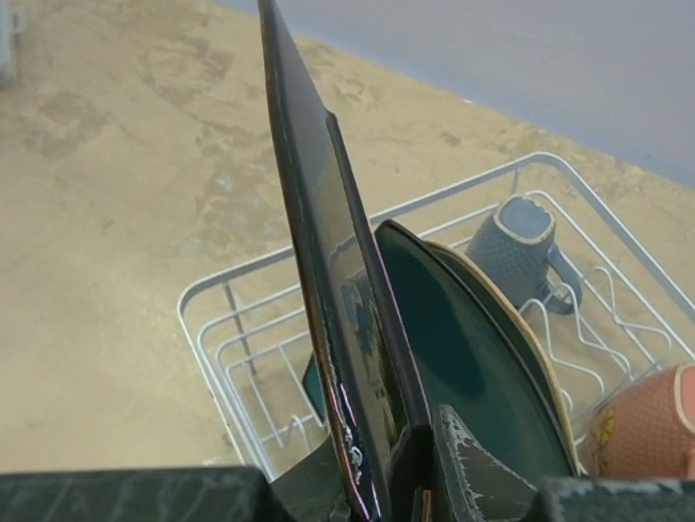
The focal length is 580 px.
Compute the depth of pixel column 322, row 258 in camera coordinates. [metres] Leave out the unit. 0.108
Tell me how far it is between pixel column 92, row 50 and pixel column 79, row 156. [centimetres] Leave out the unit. 16.3
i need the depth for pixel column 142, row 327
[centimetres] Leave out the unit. 47.6
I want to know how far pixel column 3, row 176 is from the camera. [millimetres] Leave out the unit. 558
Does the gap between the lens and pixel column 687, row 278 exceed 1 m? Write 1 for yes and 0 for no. 0
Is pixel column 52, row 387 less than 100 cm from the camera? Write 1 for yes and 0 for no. 1
